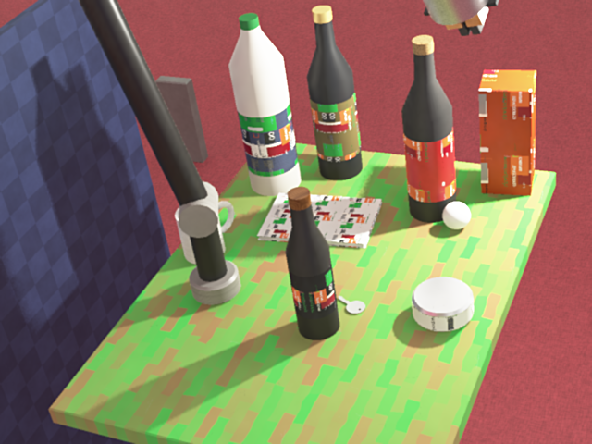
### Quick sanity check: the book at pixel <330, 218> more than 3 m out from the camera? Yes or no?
No.

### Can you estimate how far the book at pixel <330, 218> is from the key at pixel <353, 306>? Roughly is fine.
0.2 m.

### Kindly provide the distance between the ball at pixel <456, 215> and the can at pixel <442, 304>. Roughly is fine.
0.2 m.

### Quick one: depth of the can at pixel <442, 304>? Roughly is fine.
1.4 m.

